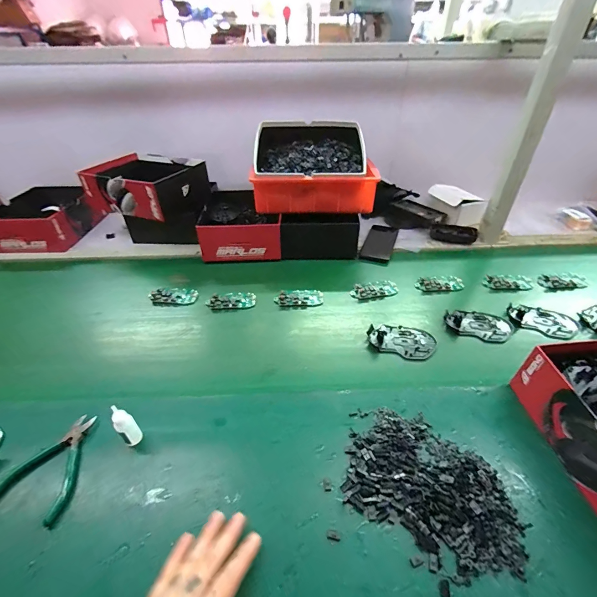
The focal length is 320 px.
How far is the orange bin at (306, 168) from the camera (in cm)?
77.6
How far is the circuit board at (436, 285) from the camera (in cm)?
68.9
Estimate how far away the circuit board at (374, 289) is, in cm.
67.7
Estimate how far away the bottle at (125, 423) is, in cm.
40.9
